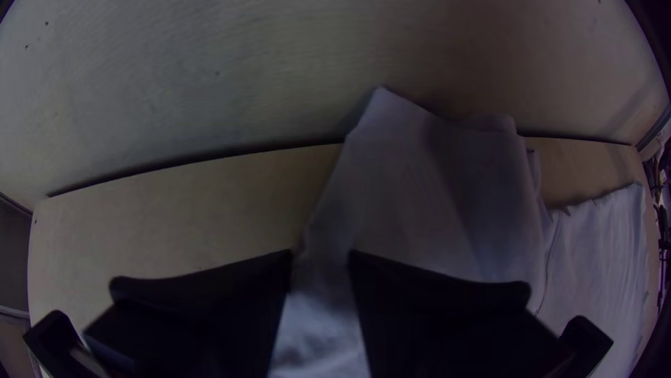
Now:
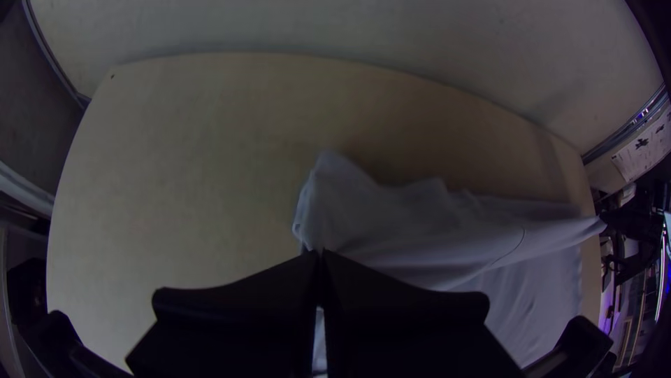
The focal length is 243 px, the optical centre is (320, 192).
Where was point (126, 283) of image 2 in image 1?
out of view
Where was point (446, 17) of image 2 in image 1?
out of view
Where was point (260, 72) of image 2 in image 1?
[152, 218]
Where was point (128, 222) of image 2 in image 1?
out of view
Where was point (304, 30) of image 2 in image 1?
[198, 103]
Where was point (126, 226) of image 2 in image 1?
out of view
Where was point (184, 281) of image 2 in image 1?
out of view
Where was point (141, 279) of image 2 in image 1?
out of view
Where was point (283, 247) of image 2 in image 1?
out of view
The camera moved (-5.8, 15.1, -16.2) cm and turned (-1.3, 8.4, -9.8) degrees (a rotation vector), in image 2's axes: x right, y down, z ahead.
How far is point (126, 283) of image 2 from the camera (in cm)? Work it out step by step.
In image 1: out of view, so can't triangulate
Depth by eye ≈ 16.9 cm
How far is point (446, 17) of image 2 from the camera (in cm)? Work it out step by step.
In image 1: out of view, so can't triangulate
Depth by eye ≈ 23.0 cm
